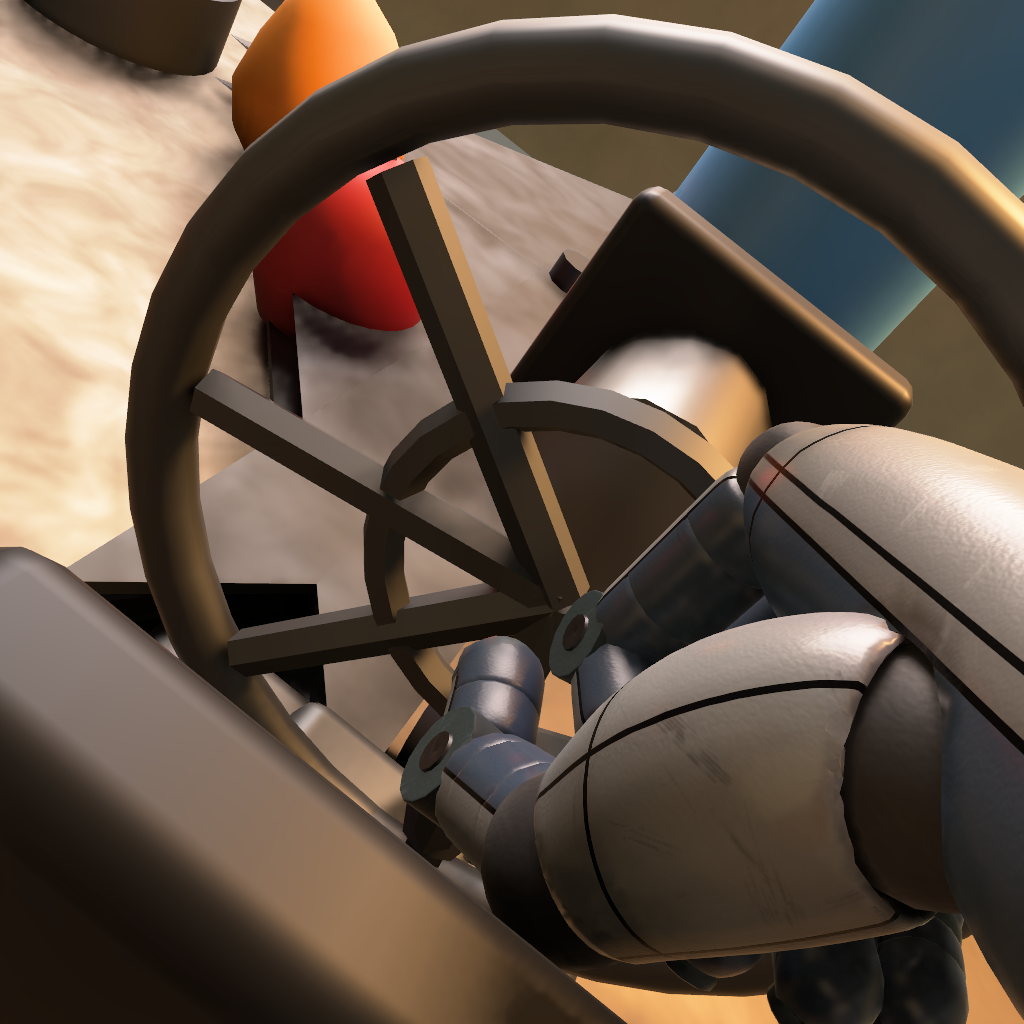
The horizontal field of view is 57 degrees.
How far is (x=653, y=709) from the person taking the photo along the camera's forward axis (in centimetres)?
9.1

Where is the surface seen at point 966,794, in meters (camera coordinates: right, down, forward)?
(0.033, 0.020, 0.068)

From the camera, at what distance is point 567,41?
14.7 cm

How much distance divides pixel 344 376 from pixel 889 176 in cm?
32.7

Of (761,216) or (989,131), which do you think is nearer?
(989,131)

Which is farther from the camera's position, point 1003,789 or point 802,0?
point 802,0

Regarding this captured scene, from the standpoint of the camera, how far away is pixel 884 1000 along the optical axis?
0.390 feet

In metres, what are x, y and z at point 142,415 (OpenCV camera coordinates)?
(-0.081, -0.021, 0.208)

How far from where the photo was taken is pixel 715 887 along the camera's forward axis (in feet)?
0.28

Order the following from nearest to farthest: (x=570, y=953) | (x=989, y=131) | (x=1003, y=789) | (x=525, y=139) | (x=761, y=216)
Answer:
(x=1003, y=789)
(x=570, y=953)
(x=989, y=131)
(x=761, y=216)
(x=525, y=139)

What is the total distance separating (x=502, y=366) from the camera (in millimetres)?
182

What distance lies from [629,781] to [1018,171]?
33.6cm

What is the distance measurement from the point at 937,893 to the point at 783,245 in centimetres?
31.9

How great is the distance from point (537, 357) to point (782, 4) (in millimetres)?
3602

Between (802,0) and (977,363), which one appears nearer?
(802,0)

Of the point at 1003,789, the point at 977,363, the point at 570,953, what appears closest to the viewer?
the point at 1003,789

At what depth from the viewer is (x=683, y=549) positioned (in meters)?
0.14

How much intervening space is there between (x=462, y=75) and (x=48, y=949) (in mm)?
135

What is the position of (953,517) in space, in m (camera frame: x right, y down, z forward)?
(0.040, 0.001, 0.087)

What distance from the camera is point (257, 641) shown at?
230 mm

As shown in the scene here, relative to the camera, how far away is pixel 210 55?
26.41 inches

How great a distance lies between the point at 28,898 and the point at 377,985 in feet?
0.08

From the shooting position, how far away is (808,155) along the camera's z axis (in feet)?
0.47
